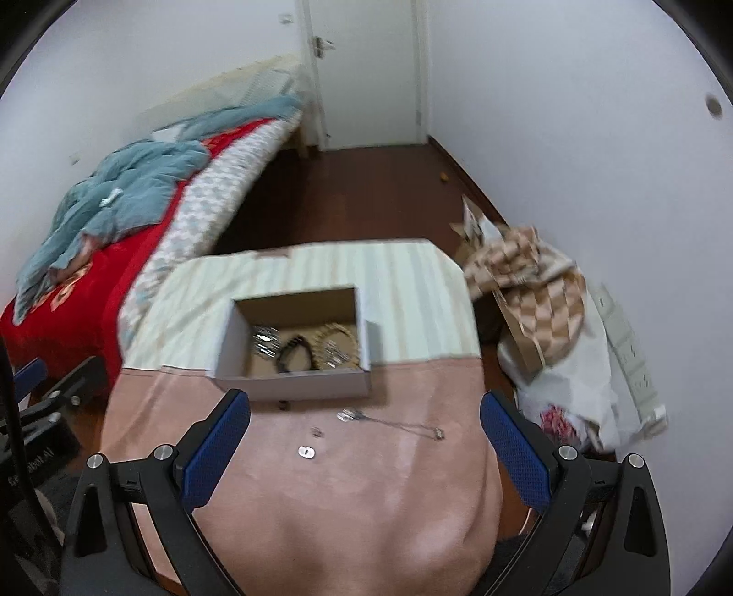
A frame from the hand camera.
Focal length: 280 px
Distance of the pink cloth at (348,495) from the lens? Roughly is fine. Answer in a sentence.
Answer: It's roughly 10in from the lens.
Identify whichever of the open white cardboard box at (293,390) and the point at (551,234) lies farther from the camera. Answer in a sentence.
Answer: The point at (551,234) is more distant.
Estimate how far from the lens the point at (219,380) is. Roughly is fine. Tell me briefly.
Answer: 11in.
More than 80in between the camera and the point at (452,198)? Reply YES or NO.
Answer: NO
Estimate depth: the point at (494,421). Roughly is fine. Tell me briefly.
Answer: Somewhere near 4in.
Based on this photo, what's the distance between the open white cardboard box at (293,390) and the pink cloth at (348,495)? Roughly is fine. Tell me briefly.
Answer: Around 5in, point to point.
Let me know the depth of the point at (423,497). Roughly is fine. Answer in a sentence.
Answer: It's about 10in away.
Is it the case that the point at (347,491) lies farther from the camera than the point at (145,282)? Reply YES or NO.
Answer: NO
